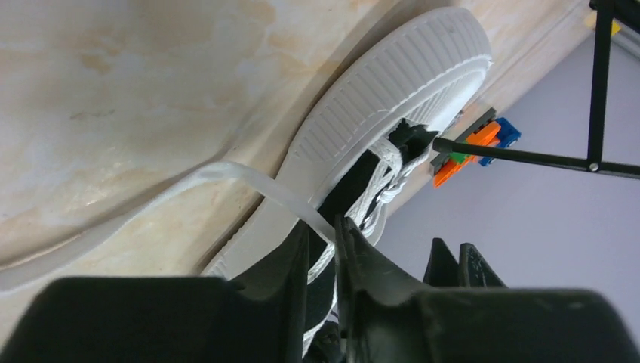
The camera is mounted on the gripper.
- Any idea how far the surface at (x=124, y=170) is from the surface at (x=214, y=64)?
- approximately 4.7 centimetres
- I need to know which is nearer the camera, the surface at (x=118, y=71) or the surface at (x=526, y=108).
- the surface at (x=118, y=71)
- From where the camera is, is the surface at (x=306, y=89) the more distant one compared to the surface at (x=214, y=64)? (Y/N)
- Y
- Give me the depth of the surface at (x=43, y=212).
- approximately 10.0 centimetres
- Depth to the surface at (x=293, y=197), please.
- approximately 15.2 centimetres
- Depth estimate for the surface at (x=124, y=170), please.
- approximately 10.9 centimetres
